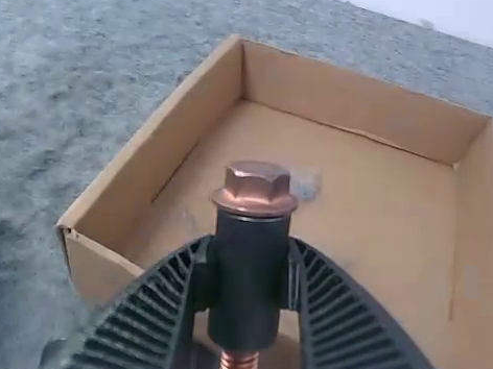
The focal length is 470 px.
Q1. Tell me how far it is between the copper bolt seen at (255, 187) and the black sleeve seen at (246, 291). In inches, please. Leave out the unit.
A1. 1.0

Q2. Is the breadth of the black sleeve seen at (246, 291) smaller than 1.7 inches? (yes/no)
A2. yes

